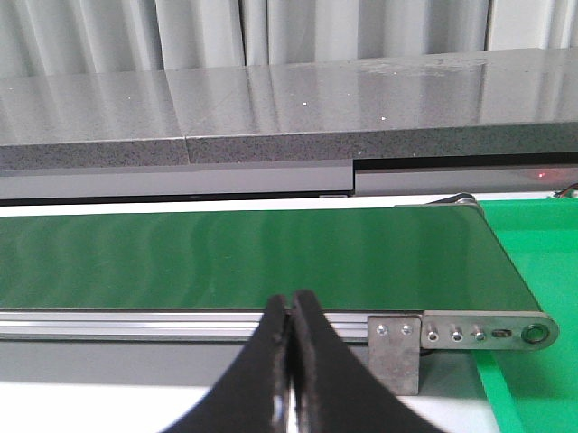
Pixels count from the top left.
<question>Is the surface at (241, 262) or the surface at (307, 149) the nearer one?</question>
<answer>The surface at (241, 262)</answer>
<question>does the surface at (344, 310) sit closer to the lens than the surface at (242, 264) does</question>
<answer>Yes</answer>
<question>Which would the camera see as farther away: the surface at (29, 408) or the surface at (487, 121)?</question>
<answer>The surface at (487, 121)</answer>
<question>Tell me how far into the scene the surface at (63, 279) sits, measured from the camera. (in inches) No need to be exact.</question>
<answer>About 14 in</answer>
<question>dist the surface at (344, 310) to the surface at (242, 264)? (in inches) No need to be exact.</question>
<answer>About 4 in</answer>
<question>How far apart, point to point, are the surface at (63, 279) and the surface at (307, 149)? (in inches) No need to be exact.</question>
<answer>About 13 in</answer>
